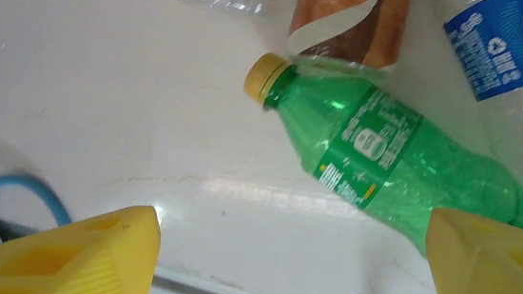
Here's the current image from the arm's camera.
**Question:** How far is the Pepsi bottle near (518, 26) beyond where the jaws currently end, along the gripper axis?
**Answer:** around 0.085 metres

**Question:** Estimate the left/right move needed to align the gripper with the Pepsi bottle near (518, 26).
**Answer:** right 0.095 metres

**Question:** side-to-side offset of the green bottle near (404, 160) from fingertips
**Answer:** right 0.052 metres

